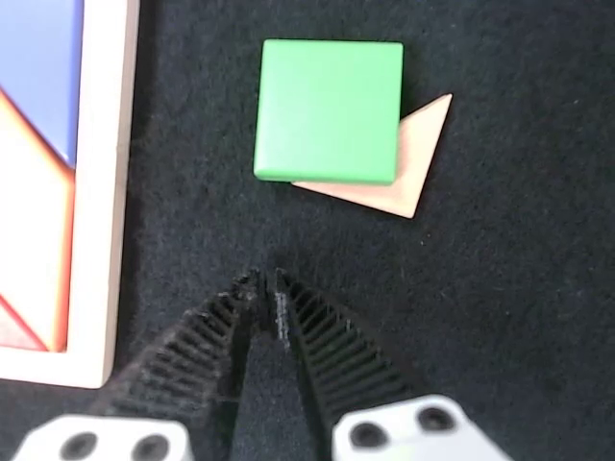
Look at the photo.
**Question:** what depth is the green square at (330, 109) at
Measure in inches. Tell me briefly.
**Answer:** I'd estimate 4.2 in.

**Question:** Estimate the camera's range to the pale triangle at (418, 178). Measure in inches. Tell me briefly.
**Answer:** Looks like 4.6 in.

**Question:** How far off is the spot at pixel (303, 168) from whoever took this picture? Measure in inches. Tell me briefly.
**Answer:** 4.2 in from the camera.

**Question:** How much distance separates the camera from the spot at pixel (101, 60)? Measure in inches. Tell me briefly.
**Answer:** The camera is 4.4 in from the spot at pixel (101, 60).

**Question:** From this vantage point, how far off is the spot at pixel (68, 295)? Measure in inches. Tell me briefly.
**Answer:** Looks like 4.8 in.

**Question:** Please tell me the depth of the spot at pixel (299, 322) as seen from the camera. Measure in inches. Tell me briefly.
**Answer:** About 4.2 in from the camera.

